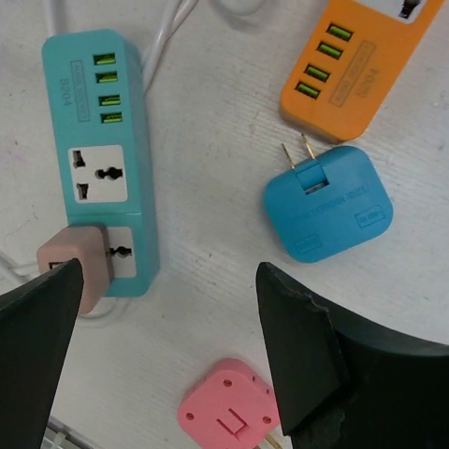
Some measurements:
### For alignment with the blue plug seen at x=327, y=205, would you move the gripper left or right?
Right.

### Are you pointing at the teal adapter seen at x=93, y=67 closely enough that the miss is under 3 cm?
No.

### With 5 cm more along my pointing direction, would I still be short of the blue plug seen at x=327, y=205?
Yes.

